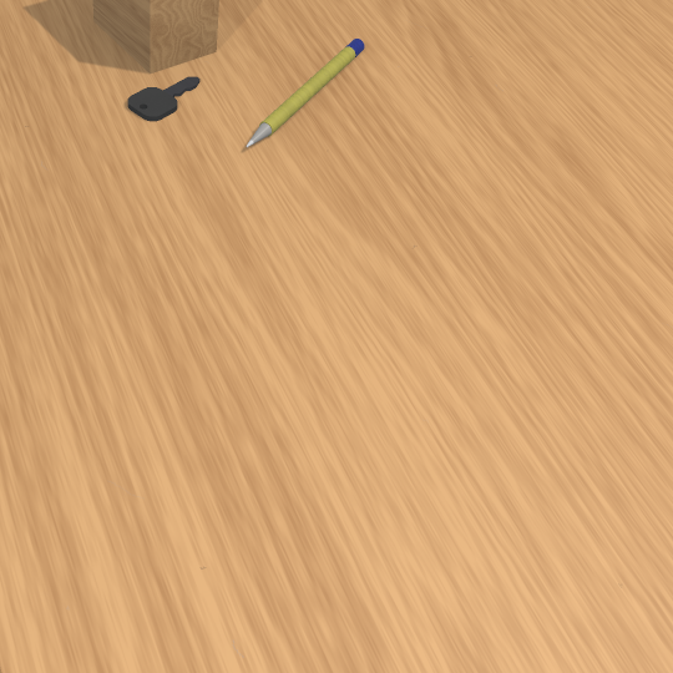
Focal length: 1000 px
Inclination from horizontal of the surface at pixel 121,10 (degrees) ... 90°
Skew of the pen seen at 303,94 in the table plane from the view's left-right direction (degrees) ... 61°
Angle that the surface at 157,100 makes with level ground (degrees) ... 0°
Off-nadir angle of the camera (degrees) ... 42°
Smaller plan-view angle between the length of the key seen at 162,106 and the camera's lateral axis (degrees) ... 51°
